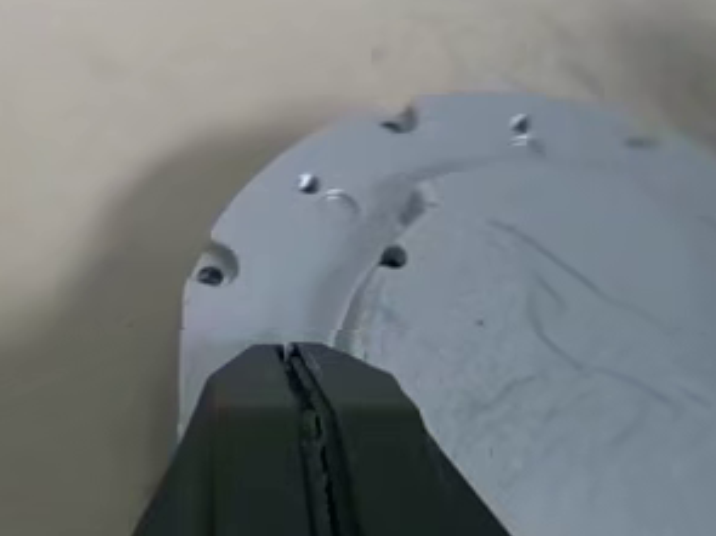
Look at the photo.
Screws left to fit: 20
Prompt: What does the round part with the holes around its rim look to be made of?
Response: Metal

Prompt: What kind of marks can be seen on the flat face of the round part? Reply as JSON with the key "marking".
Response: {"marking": "dark, curved smudges or scuffs"}

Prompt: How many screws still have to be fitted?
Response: There are 20 screws left to fit.

Prompt: What's the distance from my viewpoint to the point at column 629, row 280 in meters?
Response: About 0.119 m.

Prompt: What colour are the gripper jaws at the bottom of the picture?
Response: Black

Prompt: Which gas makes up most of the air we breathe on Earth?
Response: Nitrogen

Prompt: Give me the depth of the lid seen at column 595, row 411. Give it in meters.
Response: I'd estimate 0.111 m.

Prompt: So how far away from us is the point at column 705, row 440 in this picture in meters?
Response: 0.111 m.

